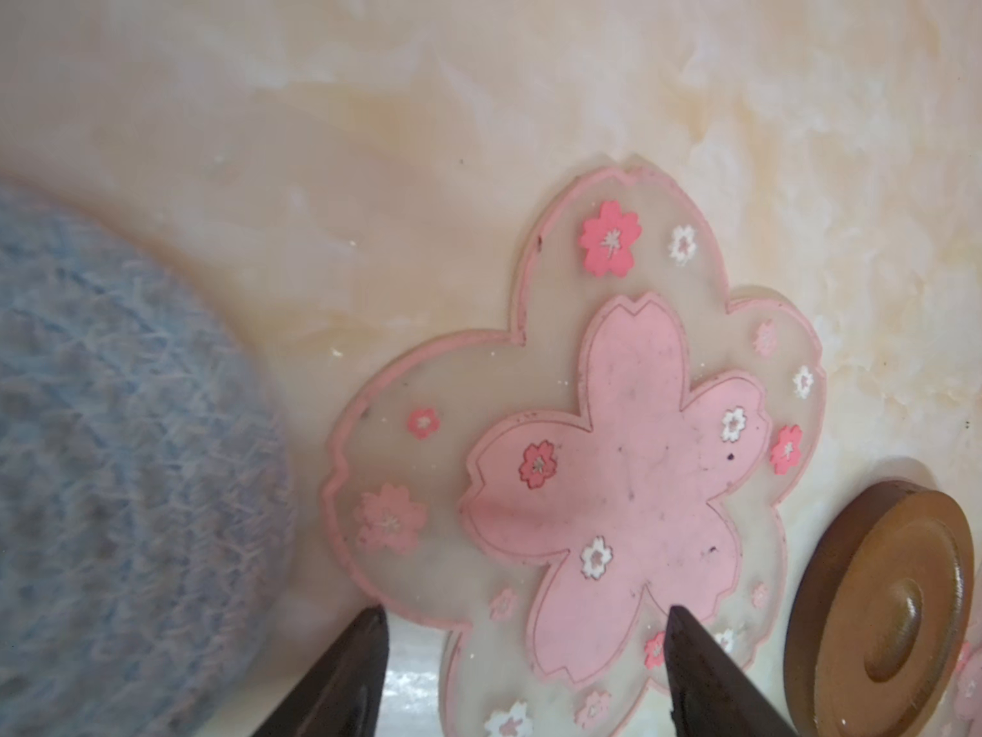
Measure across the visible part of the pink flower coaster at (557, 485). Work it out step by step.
True size ≈ 13.3 cm
Opposite edges: (448, 630), (786, 303)
Size in the image = sqrt((786 - 448)^2 + (630 - 303)^2) = 470 px
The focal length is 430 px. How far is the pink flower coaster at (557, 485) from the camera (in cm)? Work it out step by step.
Distance = focal length * true size / size in the image = 430 * 13.3 / 470 = 12.2 cm
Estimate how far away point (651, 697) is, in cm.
13.5
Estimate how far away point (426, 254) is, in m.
0.093
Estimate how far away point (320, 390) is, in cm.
8.8
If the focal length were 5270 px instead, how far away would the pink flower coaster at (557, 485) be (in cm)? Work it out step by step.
Distance = focal length * true size / size in the image = 5270 * 13.3 / 470 = 149.1 cm
